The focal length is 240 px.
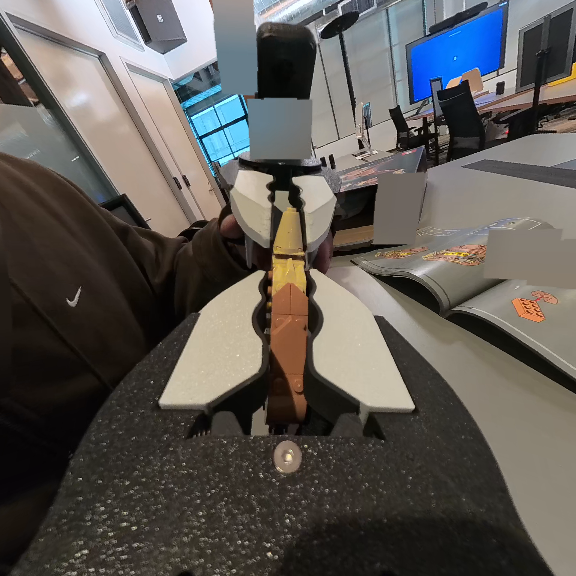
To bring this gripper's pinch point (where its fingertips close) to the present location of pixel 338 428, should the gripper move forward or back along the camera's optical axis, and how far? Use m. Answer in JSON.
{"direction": "back", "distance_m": 0.086}

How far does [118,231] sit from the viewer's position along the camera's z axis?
0.321m

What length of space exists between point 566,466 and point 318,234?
168 millimetres

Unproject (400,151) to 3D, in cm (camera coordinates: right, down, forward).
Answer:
(185.8, -226.5, 399.7)

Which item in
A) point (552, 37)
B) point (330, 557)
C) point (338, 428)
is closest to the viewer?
point (330, 557)

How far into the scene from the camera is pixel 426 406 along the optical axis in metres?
0.064

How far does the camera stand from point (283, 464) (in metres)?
0.053

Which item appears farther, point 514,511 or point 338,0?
point 338,0

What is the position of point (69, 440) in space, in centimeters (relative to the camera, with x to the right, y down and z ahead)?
(-19.6, 13.7, 21.6)

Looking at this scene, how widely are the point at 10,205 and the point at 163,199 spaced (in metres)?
2.994

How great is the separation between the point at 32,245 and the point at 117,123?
3089 millimetres

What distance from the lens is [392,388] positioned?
0.068m

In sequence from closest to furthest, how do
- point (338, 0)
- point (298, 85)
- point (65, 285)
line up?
point (298, 85), point (65, 285), point (338, 0)

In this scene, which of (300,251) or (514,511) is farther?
(300,251)

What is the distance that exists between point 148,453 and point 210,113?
6024 millimetres

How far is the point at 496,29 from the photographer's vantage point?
381.0 centimetres

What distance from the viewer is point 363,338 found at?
85 mm

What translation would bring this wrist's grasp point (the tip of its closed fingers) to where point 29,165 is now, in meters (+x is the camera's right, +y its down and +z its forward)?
(-0.296, -0.133, 0.133)

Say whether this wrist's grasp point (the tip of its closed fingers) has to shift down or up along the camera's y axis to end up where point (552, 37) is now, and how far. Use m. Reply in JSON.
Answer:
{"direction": "up", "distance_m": 1.311}

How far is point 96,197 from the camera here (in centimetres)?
204.2

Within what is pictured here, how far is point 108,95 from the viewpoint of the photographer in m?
2.418

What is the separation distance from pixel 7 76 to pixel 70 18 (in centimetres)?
101.5

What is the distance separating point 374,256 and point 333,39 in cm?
658.9

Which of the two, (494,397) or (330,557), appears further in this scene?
(494,397)

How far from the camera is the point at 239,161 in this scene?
7.91 inches

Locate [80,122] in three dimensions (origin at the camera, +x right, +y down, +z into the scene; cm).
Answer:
(-175.0, -139.1, 203.5)

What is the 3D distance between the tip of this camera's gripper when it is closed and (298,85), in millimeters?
153
